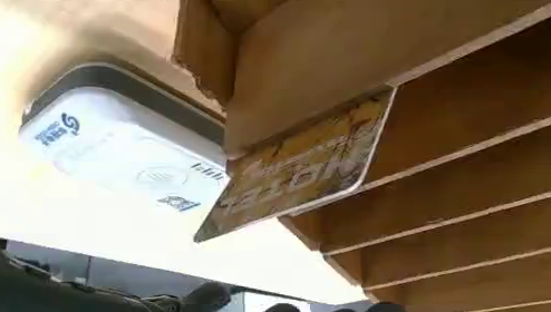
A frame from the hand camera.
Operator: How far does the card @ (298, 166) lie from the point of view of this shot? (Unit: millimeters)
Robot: 117 millimeters
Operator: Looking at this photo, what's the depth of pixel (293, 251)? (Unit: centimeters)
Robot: 51.0 centimeters
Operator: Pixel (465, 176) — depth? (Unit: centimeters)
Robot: 14.6 centimeters
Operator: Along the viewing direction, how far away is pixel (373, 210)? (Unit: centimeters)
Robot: 16.6 centimeters
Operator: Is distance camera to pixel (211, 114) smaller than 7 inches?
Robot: nope
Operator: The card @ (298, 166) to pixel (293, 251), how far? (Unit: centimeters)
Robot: 40.6 centimeters
